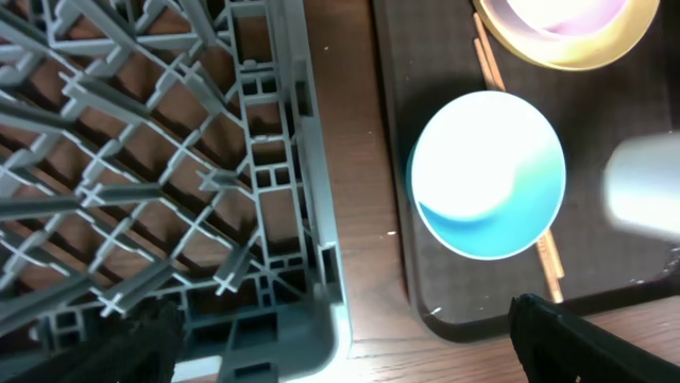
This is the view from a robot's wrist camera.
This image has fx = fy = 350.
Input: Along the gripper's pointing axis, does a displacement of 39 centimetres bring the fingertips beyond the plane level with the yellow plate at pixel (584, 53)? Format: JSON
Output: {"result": true}
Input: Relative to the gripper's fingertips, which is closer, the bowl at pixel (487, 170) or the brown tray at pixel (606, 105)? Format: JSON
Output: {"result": "bowl"}
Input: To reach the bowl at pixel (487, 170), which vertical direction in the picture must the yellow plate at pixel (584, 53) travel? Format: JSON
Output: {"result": "down"}
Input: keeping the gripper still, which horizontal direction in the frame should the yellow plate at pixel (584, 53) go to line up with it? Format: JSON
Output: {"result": "left"}
